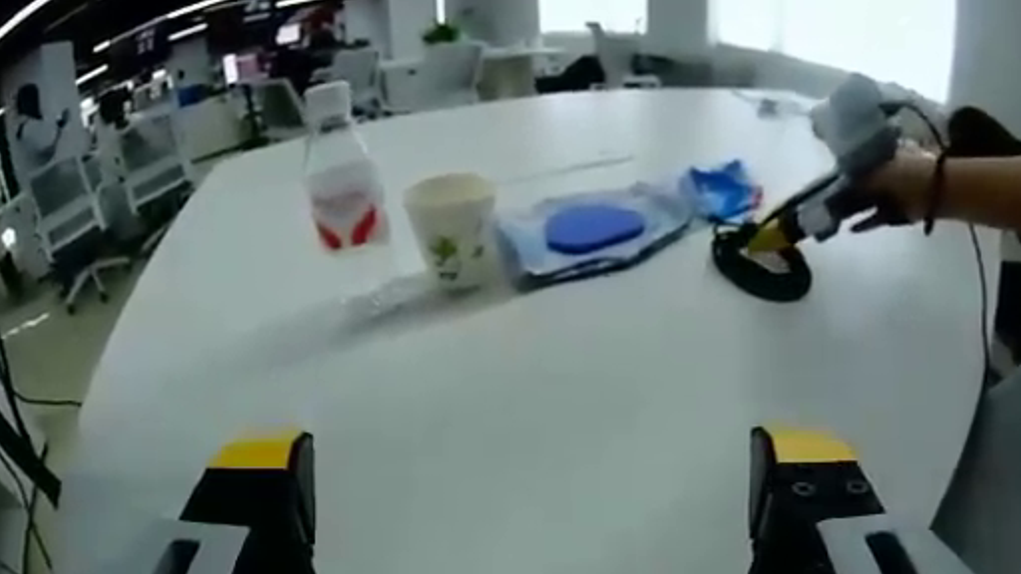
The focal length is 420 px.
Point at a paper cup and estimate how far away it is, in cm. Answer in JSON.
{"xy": [453, 228], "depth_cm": 31.0}
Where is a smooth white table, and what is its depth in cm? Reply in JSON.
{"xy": [519, 363], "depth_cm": 27.3}
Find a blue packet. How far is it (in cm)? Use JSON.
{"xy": [720, 188], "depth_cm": 48.8}
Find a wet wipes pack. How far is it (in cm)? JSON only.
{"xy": [597, 230], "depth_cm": 40.5}
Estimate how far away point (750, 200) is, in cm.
47.1
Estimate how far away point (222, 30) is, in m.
2.22
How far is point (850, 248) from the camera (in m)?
0.38
